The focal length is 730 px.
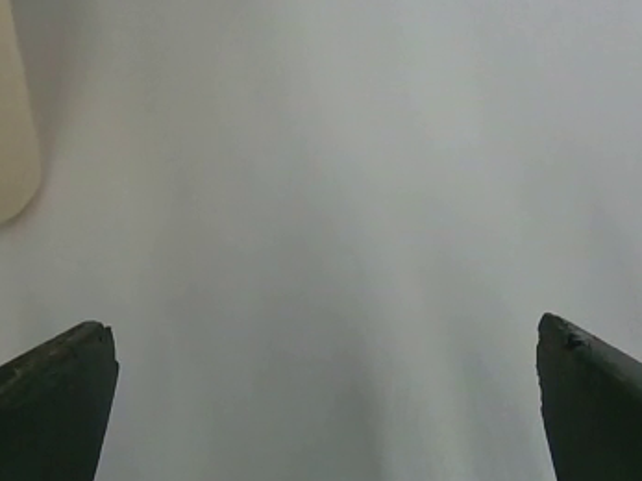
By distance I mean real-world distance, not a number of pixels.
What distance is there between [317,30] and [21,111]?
106 mm

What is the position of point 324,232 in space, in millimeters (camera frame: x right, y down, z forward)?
(1, -3, 232)

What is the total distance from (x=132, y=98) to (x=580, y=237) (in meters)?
0.157

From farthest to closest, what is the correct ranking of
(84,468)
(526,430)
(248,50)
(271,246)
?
1. (248,50)
2. (271,246)
3. (526,430)
4. (84,468)

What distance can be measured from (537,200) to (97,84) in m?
0.156

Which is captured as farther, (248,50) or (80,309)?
(248,50)

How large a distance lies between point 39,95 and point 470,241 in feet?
0.518

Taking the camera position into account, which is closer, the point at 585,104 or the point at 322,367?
the point at 322,367

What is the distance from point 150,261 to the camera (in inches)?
9.12

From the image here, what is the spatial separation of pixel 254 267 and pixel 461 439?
82mm

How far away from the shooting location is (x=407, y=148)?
0.790 feet

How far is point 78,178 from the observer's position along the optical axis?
9.55 inches

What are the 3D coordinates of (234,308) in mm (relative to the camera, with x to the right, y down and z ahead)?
(-27, 21, 225)

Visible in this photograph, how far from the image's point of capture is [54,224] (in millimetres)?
237

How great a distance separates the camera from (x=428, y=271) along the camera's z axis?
0.226m

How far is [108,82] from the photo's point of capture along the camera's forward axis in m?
0.255

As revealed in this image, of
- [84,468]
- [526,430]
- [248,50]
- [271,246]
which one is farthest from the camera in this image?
[248,50]

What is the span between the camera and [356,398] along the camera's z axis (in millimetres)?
214

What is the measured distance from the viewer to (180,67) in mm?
256

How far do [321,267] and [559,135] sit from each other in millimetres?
91

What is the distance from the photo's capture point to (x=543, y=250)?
0.744 ft

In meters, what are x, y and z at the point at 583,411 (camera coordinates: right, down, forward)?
(0.044, 0.028, 0.120)

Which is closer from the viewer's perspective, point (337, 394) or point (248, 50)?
point (337, 394)
